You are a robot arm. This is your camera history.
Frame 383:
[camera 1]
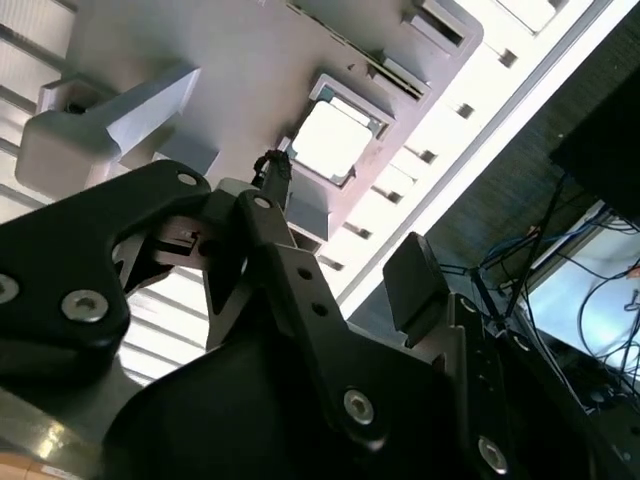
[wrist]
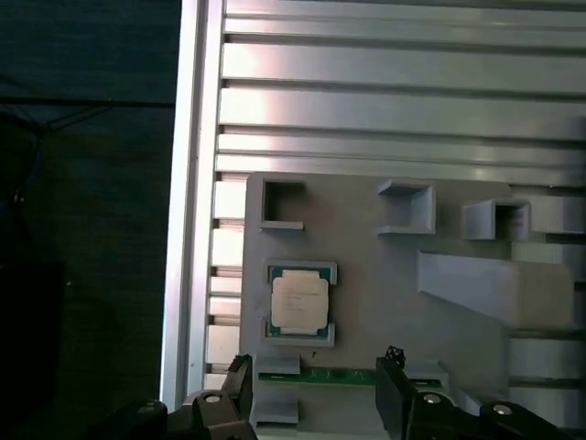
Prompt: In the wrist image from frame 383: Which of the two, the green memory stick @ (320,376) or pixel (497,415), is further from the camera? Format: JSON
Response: {"answer": "green memory stick @ (320,376)"}

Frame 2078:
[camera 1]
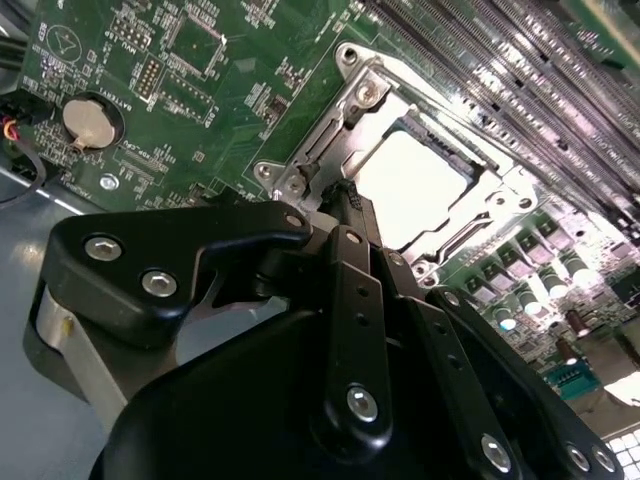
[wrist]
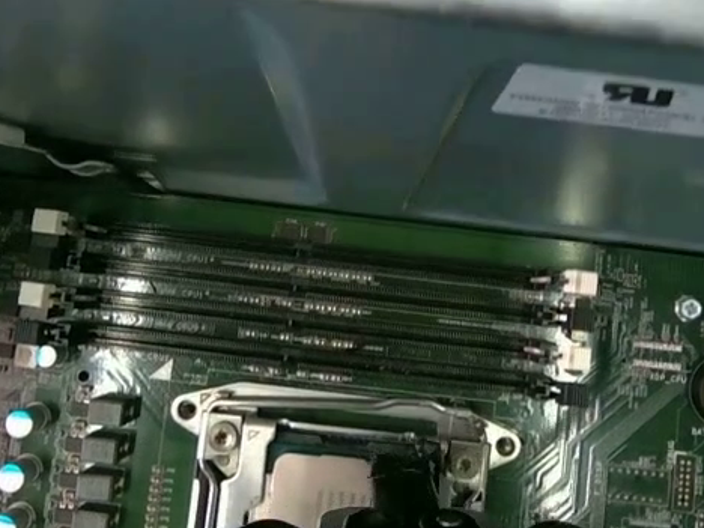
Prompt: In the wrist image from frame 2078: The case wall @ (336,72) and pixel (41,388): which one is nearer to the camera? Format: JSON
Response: {"answer": "case wall @ (336,72)"}

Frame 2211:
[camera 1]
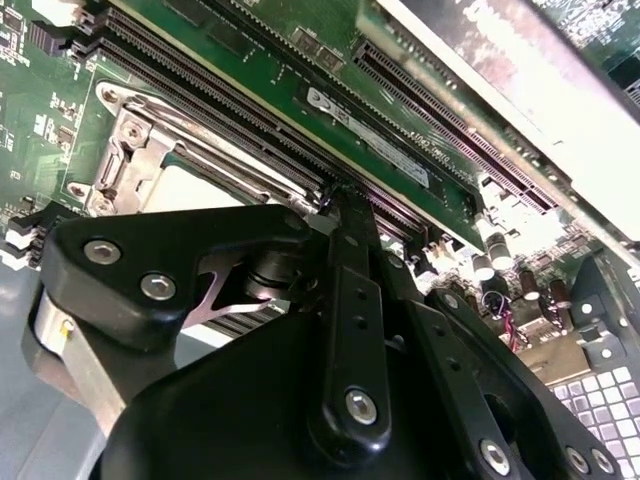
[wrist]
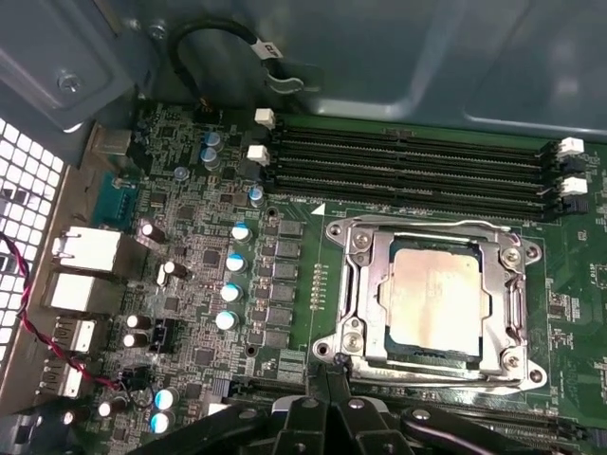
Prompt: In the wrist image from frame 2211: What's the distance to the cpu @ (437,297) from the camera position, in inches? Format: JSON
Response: {"answer_in": 6.6}

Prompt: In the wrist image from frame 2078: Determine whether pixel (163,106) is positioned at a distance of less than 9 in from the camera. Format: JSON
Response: {"answer": true}

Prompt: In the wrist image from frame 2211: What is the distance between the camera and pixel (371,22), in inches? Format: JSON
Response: {"answer_in": 5.7}

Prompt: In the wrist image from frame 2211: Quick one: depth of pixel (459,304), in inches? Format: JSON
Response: {"answer_in": 6.6}

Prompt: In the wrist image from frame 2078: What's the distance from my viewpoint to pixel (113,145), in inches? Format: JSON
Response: {"answer_in": 5.5}

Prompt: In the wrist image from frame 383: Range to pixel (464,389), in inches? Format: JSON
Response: {"answer_in": 11.4}

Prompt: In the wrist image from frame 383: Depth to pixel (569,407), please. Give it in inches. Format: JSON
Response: {"answer_in": 11.6}

